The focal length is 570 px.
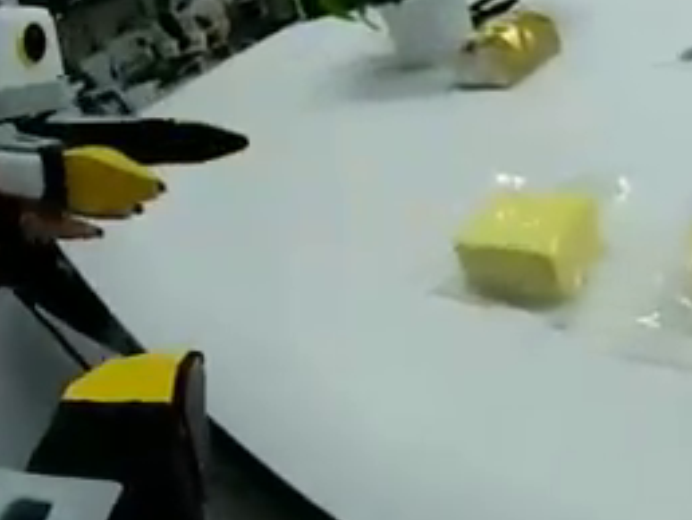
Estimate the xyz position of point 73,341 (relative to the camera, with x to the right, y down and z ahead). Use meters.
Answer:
(-0.222, 0.078, 0.423)

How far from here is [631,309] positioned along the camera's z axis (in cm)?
32.2

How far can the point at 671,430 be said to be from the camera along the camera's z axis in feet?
0.813

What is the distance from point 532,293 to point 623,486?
0.531 feet

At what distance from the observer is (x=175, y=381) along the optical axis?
0.348 ft

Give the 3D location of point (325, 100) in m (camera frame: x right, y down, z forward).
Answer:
(-0.039, -0.281, 0.984)

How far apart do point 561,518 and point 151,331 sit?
0.442m

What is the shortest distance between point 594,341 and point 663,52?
0.454 meters

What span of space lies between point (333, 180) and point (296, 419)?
1.180ft

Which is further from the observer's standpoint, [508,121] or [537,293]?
[508,121]

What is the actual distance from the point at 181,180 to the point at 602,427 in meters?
0.829

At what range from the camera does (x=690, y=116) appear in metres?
0.444

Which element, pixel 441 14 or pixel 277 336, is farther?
pixel 441 14

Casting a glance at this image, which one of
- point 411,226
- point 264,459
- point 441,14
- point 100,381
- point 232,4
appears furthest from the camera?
point 232,4

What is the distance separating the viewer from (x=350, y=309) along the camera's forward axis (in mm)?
460

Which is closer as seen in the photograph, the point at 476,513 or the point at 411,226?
the point at 476,513

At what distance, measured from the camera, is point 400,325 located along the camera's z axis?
0.419 m

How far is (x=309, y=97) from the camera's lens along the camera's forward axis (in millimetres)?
1041

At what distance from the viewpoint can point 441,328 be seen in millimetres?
397

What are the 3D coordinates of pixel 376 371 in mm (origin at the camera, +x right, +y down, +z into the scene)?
(19, 78, 391)

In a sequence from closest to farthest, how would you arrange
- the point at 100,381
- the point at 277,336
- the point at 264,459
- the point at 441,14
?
the point at 100,381 < the point at 264,459 < the point at 277,336 < the point at 441,14

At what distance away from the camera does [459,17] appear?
2.734 feet

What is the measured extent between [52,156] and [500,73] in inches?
23.50
